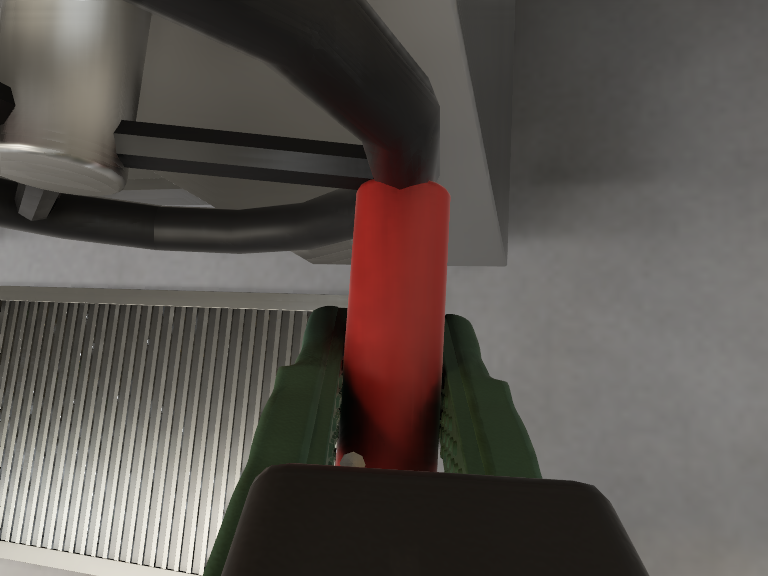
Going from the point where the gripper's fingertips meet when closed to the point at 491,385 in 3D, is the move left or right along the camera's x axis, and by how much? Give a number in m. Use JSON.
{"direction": "right", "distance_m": 0.023}

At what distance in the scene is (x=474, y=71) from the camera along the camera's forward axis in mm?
202

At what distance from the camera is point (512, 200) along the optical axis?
24.22 inches

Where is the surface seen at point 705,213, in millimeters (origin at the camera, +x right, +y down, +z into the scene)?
(322, -75, 564)

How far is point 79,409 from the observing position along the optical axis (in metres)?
0.702

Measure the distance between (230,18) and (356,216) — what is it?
6.9 cm

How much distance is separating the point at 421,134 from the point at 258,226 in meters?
0.109

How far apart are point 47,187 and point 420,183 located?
0.315 feet

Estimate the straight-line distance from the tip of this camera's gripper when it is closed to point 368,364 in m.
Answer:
0.042

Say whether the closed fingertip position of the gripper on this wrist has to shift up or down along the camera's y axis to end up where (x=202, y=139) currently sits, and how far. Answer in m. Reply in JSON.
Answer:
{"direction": "up", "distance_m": 0.050}

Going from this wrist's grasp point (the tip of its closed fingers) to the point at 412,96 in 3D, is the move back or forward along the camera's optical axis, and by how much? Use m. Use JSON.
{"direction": "back", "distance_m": 0.067}

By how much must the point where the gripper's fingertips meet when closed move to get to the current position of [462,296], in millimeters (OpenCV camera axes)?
(84, -5, 442)

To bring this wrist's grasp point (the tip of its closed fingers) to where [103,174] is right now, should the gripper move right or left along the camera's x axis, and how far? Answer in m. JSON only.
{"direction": "left", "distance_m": 0.067}

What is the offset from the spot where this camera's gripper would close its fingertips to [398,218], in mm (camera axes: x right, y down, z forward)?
(2, -30, -38)

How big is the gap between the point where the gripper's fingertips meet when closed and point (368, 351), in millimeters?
42

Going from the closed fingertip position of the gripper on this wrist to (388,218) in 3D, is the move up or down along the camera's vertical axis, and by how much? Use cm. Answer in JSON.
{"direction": "up", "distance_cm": 3.0}

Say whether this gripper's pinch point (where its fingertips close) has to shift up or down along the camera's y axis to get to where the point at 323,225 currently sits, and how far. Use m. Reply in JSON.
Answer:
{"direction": "up", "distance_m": 0.035}

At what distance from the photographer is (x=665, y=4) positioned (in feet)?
2.003

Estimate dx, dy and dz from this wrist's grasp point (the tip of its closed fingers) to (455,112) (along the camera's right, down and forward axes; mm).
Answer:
(26, -82, 48)

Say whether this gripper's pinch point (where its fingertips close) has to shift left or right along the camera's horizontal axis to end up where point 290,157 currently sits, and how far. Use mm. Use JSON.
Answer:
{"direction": "left", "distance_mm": 24}
